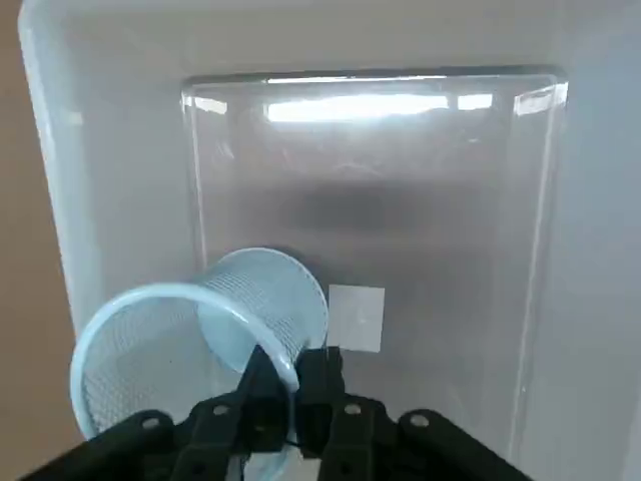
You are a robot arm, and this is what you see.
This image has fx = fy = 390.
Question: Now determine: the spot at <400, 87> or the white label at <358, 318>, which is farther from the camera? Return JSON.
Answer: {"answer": "white label at <358, 318>"}

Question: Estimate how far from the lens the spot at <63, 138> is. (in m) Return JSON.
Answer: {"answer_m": 0.152}

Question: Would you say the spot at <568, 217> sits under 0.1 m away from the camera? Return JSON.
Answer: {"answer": false}

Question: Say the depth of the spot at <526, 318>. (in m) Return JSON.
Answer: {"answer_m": 0.244}

